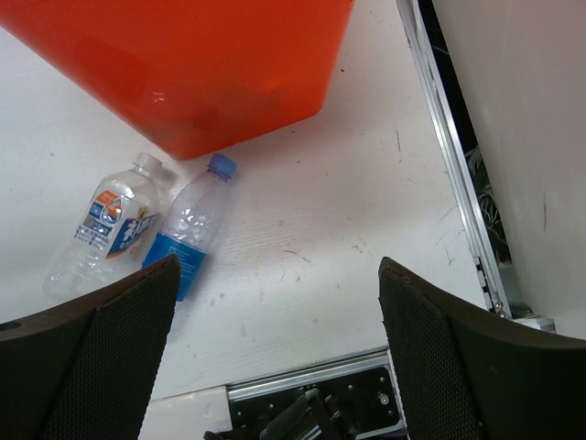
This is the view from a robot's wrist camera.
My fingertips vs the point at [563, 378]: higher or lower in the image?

Higher

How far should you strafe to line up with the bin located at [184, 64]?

7.9 cm left

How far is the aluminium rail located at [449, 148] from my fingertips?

Around 43.4 cm

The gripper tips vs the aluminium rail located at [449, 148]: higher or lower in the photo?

Lower

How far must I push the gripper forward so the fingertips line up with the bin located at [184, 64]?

Around 18.9 cm

